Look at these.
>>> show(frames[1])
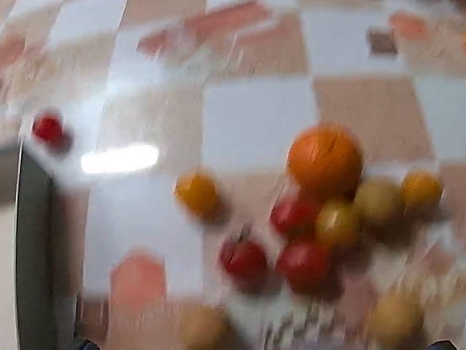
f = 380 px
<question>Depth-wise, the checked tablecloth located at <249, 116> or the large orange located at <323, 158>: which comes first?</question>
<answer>the large orange</answer>
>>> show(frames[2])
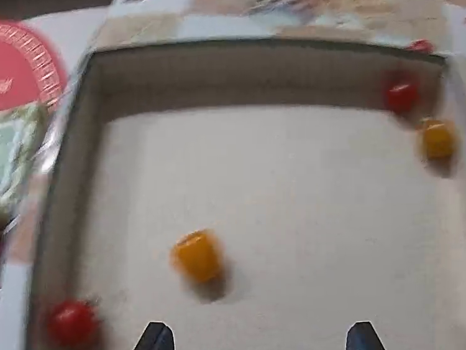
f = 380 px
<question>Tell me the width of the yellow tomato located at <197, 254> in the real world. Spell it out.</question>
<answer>two centimetres</answer>
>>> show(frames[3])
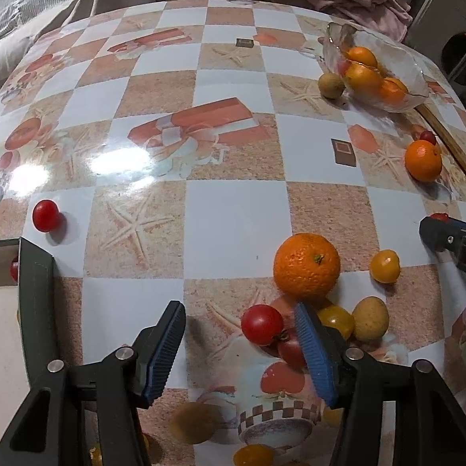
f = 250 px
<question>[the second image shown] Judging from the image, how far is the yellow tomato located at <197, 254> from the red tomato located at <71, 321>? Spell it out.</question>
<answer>six centimetres</answer>
